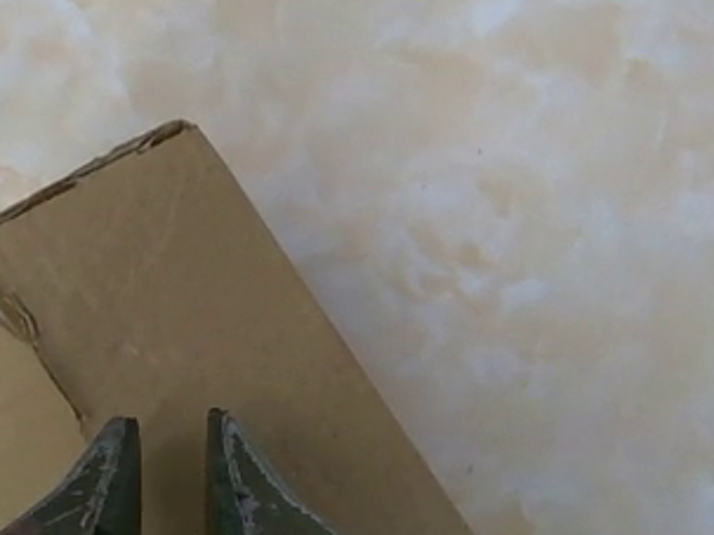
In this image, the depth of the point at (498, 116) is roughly 10.7 in.
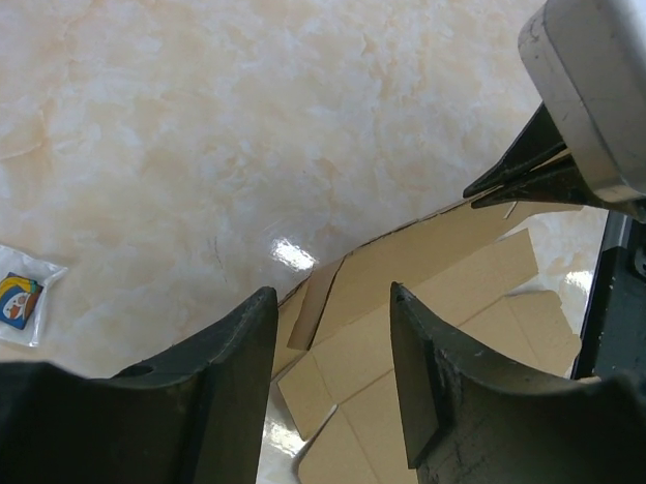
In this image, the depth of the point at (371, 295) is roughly 12.0 in.
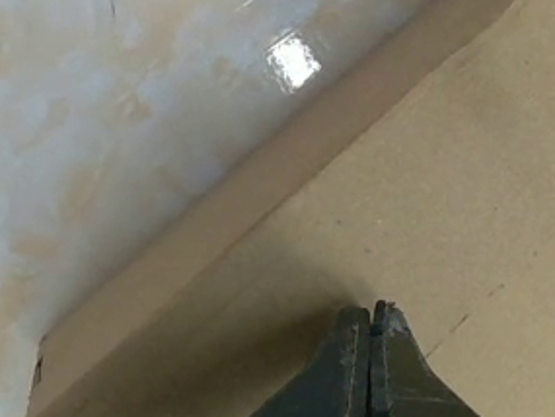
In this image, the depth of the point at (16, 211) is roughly 8.5 in.
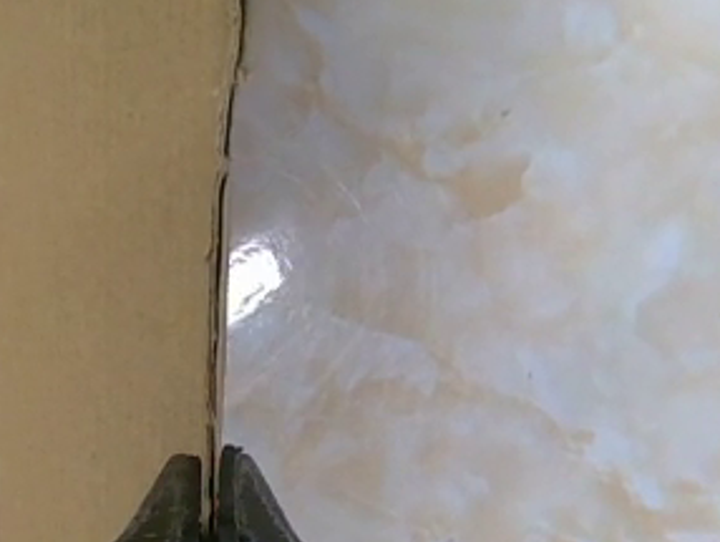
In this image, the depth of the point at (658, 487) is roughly 11.5 in.
